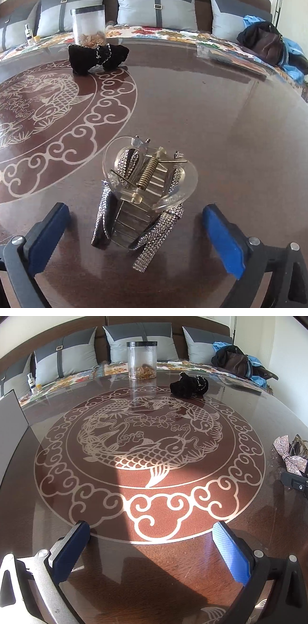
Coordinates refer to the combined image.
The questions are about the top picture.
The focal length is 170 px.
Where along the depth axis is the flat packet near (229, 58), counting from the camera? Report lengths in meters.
approx. 0.337 meters
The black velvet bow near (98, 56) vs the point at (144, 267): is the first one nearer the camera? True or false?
false
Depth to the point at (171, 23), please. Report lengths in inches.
approx. 33.8 inches
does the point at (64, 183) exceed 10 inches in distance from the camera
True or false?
false
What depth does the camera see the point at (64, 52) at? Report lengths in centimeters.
approx. 32.9 centimeters
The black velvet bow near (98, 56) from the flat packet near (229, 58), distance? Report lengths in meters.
approx. 0.314 meters
